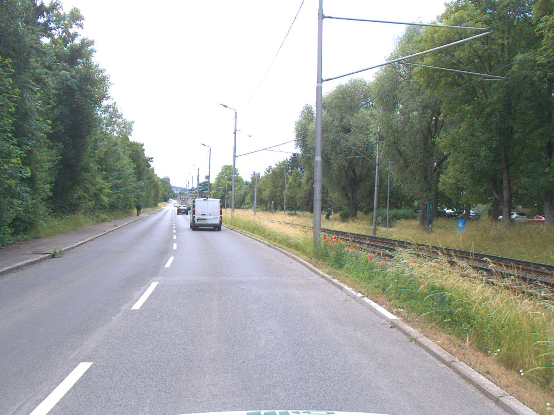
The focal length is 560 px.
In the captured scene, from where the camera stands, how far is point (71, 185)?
109ft

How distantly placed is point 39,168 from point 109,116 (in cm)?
3050

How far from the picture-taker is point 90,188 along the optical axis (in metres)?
37.4

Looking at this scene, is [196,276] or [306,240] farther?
[306,240]

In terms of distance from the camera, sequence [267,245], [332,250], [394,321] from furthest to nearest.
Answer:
[267,245]
[332,250]
[394,321]

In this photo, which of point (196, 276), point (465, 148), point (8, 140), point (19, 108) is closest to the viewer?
point (196, 276)

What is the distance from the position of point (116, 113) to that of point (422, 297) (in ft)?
196

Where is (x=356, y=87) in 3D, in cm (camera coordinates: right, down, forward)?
(975, -1417, 6928)

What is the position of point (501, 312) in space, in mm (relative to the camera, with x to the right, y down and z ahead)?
(2485, 1110, 6275)

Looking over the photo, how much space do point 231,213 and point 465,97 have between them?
56.9 feet

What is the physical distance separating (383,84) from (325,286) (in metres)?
44.1

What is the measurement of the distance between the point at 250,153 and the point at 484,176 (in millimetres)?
17223

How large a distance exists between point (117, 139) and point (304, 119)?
98.5ft

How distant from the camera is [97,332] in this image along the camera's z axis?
6.82 meters

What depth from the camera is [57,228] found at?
82.6 ft

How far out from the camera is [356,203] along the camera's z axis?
7366 cm

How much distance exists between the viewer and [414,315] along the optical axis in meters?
7.66

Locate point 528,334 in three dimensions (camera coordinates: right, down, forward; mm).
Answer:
(2367, 1146, 5338)

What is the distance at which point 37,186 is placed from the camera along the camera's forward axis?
2193cm

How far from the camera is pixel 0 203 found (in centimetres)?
1641

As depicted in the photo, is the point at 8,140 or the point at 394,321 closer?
the point at 394,321

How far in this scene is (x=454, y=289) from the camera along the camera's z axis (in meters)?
7.14

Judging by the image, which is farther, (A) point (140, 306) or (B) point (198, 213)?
(B) point (198, 213)
